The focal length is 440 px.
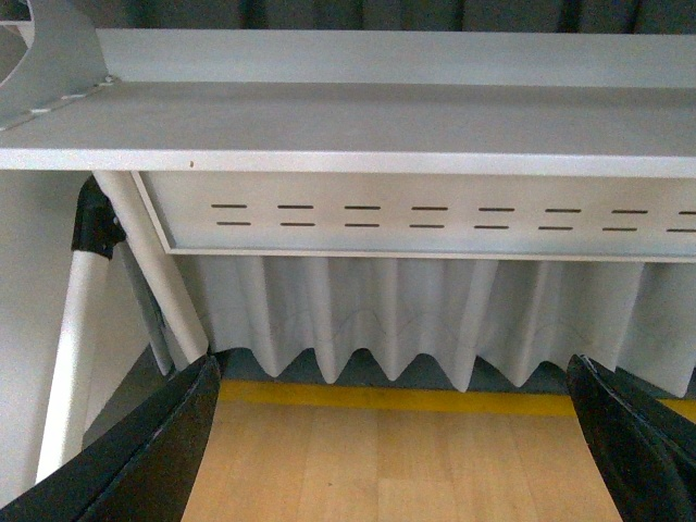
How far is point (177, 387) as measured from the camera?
0.278 feet

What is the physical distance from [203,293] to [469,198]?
47.2 cm

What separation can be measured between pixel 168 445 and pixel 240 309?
723mm

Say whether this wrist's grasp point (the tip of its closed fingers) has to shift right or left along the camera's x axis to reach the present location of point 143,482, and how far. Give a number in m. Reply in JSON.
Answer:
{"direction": "left", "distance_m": 0.042}

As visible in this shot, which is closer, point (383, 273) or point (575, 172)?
point (575, 172)

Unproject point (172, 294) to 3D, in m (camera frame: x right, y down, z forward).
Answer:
(-0.249, 0.038, 0.616)

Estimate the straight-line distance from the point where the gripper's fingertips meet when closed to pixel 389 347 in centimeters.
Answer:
67.1

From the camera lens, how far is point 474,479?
2.199ft

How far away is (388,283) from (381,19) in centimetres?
36.2

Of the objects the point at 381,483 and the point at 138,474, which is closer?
the point at 138,474

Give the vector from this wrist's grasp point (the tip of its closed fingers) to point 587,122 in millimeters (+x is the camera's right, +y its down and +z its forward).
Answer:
(249, -177, 361)

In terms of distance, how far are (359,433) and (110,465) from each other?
2.350ft

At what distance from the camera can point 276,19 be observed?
545 millimetres

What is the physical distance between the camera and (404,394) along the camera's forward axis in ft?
2.604

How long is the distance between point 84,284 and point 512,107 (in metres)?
0.518

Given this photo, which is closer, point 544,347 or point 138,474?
point 138,474

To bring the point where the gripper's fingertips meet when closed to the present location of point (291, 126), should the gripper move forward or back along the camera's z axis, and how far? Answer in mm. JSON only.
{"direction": "forward", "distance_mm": 345}

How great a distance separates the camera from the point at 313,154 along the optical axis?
0.390m

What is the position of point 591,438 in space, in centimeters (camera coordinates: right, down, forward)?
(5.0, 3.6, 8.9)

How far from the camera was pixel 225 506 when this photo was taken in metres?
0.638

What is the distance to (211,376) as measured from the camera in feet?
0.312

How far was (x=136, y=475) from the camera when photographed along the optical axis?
68 mm

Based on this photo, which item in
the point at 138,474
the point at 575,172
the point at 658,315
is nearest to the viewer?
the point at 138,474

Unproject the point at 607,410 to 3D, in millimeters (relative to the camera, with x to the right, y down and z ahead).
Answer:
(50, 28, 84)

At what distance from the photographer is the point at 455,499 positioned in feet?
2.121

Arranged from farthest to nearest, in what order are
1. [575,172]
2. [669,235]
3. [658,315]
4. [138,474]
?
1. [658,315]
2. [669,235]
3. [575,172]
4. [138,474]

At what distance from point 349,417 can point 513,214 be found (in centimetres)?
43.8
